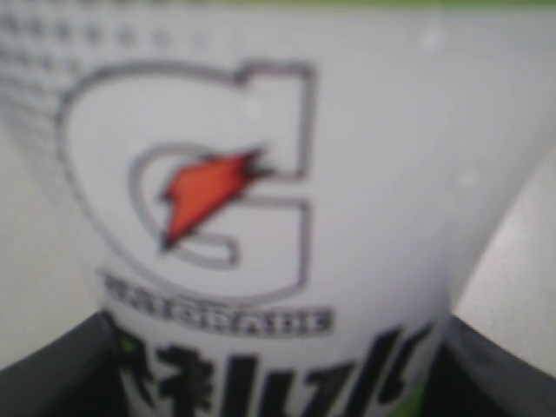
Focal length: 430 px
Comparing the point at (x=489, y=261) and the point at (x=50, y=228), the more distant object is the point at (x=50, y=228).
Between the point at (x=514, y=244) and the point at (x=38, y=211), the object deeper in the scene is the point at (x=38, y=211).
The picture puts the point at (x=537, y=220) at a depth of nine inches.
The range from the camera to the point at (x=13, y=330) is eight inches.
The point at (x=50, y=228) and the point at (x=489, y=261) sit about ten inches from each other.
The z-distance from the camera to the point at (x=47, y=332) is eight inches.
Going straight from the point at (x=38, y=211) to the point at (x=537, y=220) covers twelve inches.
